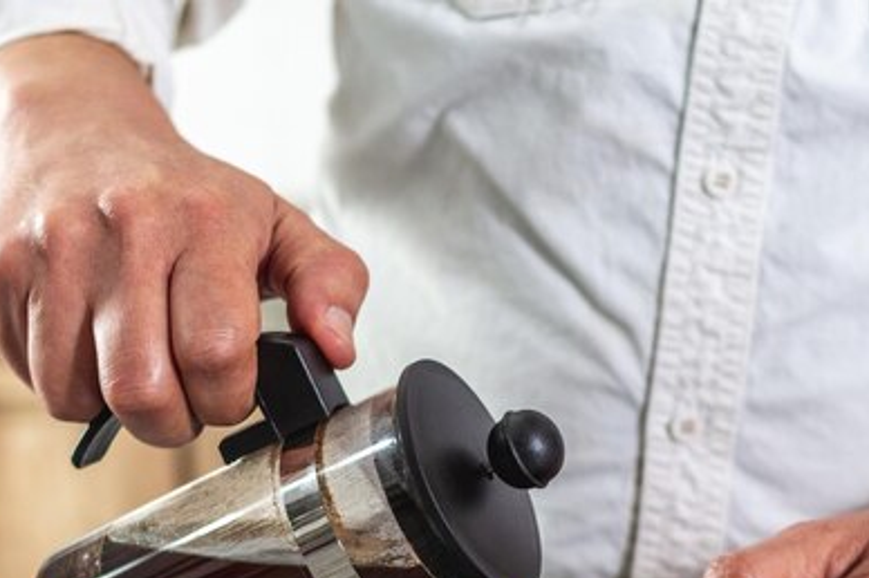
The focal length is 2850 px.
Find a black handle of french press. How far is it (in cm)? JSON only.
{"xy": [276, 399], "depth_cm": 90.4}
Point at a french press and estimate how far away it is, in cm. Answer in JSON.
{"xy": [292, 545], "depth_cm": 88.5}
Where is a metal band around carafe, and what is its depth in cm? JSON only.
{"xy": [334, 561], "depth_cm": 88.1}
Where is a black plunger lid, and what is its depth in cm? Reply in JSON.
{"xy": [475, 482], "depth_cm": 87.8}
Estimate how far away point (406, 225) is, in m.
1.177
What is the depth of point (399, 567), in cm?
87.4
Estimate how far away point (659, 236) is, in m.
1.121
